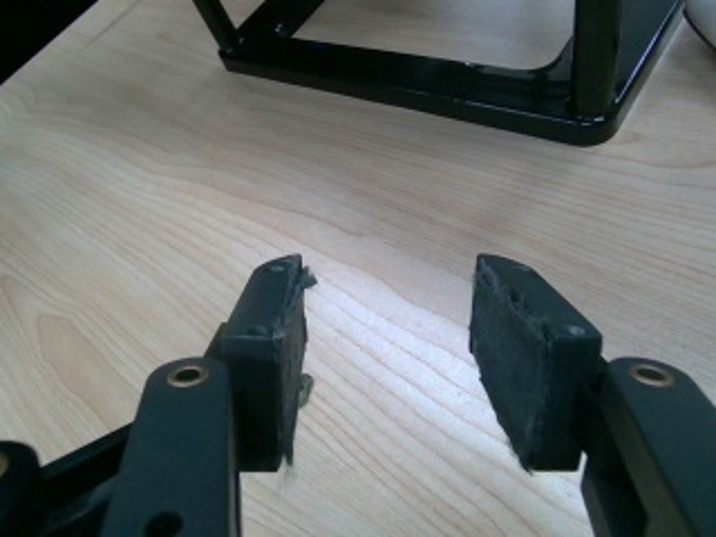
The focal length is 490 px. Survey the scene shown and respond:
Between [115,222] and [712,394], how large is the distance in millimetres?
308

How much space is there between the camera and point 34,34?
0.554 metres

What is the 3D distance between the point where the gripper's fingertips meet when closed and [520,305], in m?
0.037

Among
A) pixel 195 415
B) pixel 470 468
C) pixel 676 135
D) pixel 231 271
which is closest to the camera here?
pixel 195 415

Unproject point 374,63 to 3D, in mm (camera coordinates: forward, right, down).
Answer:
(281, 10, -119)

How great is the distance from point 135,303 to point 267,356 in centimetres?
21.3

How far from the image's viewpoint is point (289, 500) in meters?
0.178

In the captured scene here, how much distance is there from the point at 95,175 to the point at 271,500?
0.867ft

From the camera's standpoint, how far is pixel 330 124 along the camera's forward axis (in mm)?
282

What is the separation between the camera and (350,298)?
0.215 m

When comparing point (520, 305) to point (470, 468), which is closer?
point (520, 305)

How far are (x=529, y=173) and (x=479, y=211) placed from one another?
1.13 inches

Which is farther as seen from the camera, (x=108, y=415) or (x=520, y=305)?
(x=108, y=415)

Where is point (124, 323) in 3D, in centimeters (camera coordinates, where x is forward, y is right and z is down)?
(25.2, -12.2, 2.9)

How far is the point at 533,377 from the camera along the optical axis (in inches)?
2.95

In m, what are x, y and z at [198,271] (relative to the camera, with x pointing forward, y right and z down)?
(0.254, -0.084, 0.002)

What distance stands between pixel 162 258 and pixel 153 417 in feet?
0.734

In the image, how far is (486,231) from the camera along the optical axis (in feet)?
0.690

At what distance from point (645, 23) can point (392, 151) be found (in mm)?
130

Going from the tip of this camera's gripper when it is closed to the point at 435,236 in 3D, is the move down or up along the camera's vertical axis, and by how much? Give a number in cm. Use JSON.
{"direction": "up", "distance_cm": 2.1}

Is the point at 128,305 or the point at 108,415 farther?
the point at 128,305

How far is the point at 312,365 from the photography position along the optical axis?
0.203 meters

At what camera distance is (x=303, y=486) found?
0.586 ft

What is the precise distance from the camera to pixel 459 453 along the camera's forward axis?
16.7 cm

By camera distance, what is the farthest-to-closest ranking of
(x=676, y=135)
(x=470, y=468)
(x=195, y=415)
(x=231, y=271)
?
1. (x=231, y=271)
2. (x=676, y=135)
3. (x=470, y=468)
4. (x=195, y=415)

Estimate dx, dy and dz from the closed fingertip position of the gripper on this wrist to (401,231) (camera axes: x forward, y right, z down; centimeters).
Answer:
(11.2, 1.3, -2.3)

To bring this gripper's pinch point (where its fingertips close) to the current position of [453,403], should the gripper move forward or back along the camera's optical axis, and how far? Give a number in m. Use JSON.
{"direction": "forward", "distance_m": 0.065}
